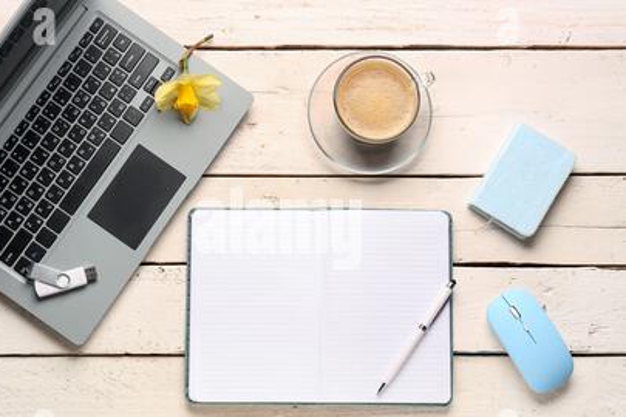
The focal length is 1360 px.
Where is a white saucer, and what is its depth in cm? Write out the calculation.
Position in the image: (351, 147)
Endpoints: (309, 101), (419, 153)
Span in the image = sqrt((419 - 309)^2 + (153 - 101)^2) = 122 px
True span: about 13.0 cm
Depth = focal length * true span / span in the image = 1360 * 13.0 / 122 = 144.9 cm
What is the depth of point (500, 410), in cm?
143.5
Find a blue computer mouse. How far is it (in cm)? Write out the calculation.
Position in the image: (530, 340)
Endpoints: (503, 294), (560, 386)
Span in the image = sqrt((560 - 503)^2 + (386 - 294)^2) = 108 px
True span: about 11.3 cm
Depth = focal length * true span / span in the image = 1360 * 11.3 / 108 = 142.3 cm
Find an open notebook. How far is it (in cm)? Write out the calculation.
Position in the image: (317, 306)
Endpoints: (190, 309), (447, 306)
Span in the image = sqrt((447 - 190)^2 + (309 - 306)^2) = 257 px
True span: about 27.0 cm
Depth = focal length * true span / span in the image = 1360 * 27.0 / 257 = 142.9 cm
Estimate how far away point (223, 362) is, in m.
1.428
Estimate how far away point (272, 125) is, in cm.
145.9
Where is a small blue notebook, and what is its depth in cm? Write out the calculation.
Position in the image: (523, 183)
Endpoints: (498, 224), (549, 139)
Span in the image = sqrt((549 - 498)^2 + (224 - 139)^2) = 99 px
True span: about 10.5 cm
Depth = focal length * true span / span in the image = 1360 * 10.5 / 99 = 144.2 cm
